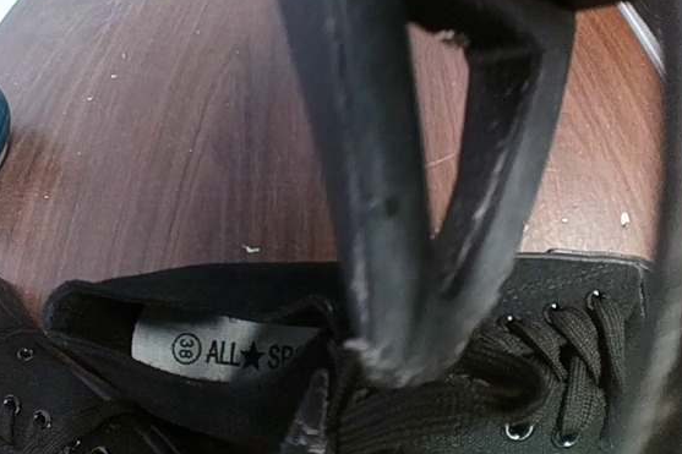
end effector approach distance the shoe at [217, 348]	1.6 in
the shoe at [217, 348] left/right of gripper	left
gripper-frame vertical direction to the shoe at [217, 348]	down
